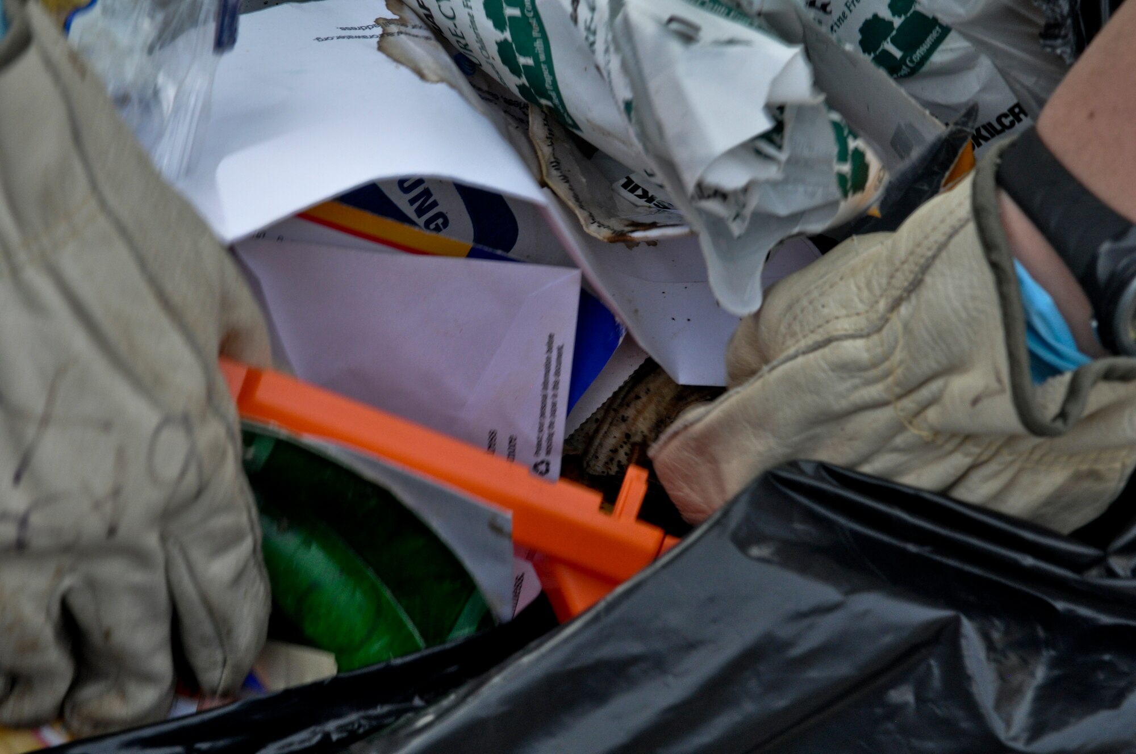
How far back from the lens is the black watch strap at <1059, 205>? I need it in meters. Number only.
0.364

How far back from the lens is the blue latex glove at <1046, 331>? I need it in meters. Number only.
0.376

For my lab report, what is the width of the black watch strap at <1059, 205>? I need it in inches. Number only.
0.8

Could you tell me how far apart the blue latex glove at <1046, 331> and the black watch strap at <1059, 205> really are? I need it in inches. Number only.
1.7

